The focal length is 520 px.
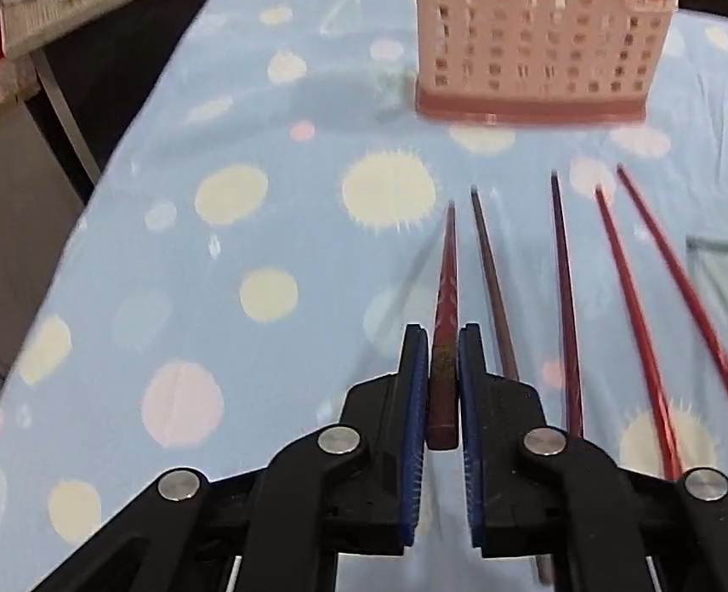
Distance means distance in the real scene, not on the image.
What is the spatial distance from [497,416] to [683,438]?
0.693ft

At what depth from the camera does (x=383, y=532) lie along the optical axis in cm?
6.9

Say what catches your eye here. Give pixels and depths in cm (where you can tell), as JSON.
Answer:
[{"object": "pink holder", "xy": [531, 37], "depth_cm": 30.5}, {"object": "dark red chopstick", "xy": [442, 304]}, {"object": "blue spotted tablecloth", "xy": [236, 263], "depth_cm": 31.5}]

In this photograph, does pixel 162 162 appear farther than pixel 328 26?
No

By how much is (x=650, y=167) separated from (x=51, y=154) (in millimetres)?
676

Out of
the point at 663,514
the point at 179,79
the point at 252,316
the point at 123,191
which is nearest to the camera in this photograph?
the point at 663,514

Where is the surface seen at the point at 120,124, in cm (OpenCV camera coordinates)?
(-33.7, -21.3, 62.8)

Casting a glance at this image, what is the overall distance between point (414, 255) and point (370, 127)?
120mm

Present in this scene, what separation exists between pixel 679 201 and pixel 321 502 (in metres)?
0.337

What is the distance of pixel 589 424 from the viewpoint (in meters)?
0.243

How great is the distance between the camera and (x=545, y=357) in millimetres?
266

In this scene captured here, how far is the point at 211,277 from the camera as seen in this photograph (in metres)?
0.309

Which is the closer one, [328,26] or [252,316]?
[252,316]

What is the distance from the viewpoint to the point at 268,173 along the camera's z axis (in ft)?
1.156

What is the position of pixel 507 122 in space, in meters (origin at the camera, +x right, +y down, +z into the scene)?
(0.105, -0.127, 0.361)

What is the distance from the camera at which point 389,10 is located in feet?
1.478

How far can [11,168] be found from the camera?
0.553 m

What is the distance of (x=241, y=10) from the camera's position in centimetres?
46.6
